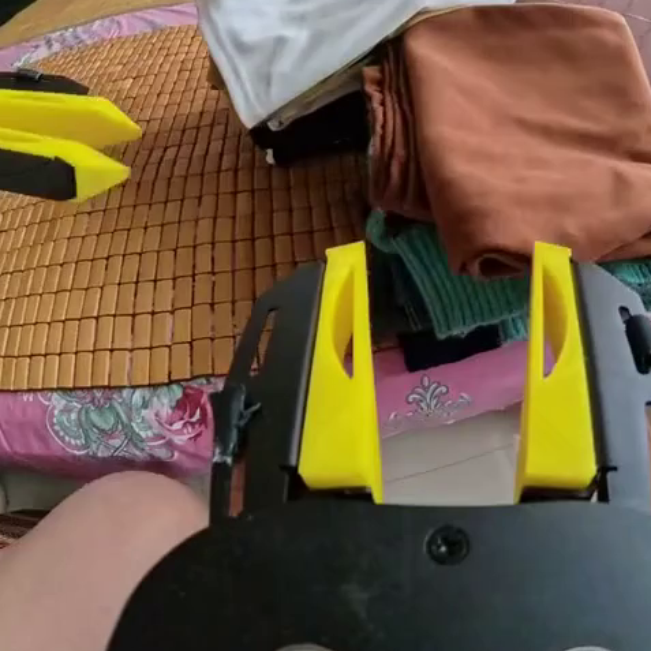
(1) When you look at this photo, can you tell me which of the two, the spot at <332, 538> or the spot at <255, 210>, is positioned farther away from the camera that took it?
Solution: the spot at <255, 210>
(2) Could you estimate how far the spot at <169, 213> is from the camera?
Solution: 47.5 cm
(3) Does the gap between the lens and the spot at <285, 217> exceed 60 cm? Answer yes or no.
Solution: no
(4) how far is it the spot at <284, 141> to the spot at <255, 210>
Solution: 10.3 cm
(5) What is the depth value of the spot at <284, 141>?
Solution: 47.6 cm
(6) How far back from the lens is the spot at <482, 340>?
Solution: 35.8 cm
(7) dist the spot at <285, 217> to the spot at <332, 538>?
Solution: 44.2 cm
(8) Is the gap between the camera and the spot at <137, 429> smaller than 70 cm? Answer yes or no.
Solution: yes
